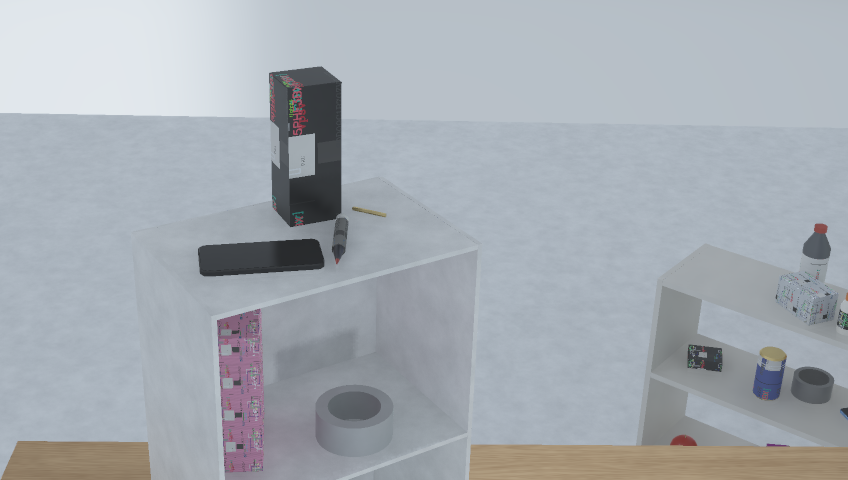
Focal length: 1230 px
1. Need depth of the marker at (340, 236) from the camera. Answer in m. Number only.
1.62
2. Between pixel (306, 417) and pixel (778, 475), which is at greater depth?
pixel (778, 475)
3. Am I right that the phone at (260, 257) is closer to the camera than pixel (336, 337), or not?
Yes.
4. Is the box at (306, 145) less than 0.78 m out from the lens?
No.
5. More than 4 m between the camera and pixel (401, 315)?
No.
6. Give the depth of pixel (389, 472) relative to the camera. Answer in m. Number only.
2.03
